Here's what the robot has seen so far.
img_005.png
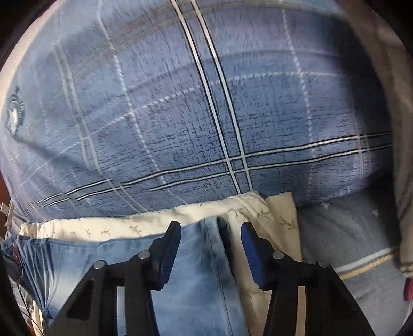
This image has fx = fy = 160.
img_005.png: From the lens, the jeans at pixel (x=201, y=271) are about 13 centimetres away.
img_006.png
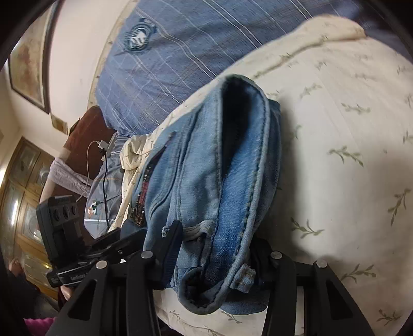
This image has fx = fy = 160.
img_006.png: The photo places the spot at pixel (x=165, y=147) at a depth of 17 centimetres.
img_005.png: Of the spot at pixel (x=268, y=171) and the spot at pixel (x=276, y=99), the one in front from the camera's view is the spot at pixel (x=276, y=99).
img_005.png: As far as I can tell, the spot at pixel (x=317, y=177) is 16 centimetres from the camera.
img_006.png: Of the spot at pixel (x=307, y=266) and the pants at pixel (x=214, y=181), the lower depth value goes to the spot at pixel (x=307, y=266).
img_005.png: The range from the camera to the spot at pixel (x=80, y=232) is 24 centimetres.
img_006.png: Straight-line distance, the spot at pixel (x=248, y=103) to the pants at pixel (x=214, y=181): 7 centimetres.
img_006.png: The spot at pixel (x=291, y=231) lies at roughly 9 centimetres from the camera.
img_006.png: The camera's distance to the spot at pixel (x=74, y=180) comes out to 73 centimetres.
